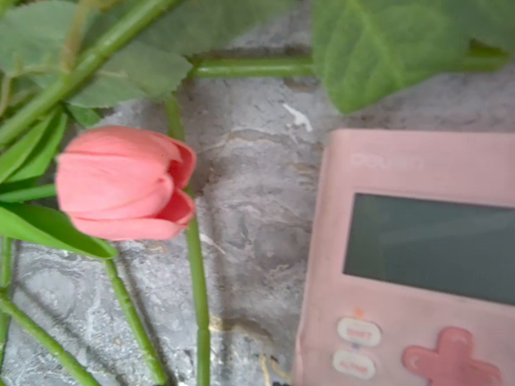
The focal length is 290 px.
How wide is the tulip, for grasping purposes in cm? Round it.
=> 4
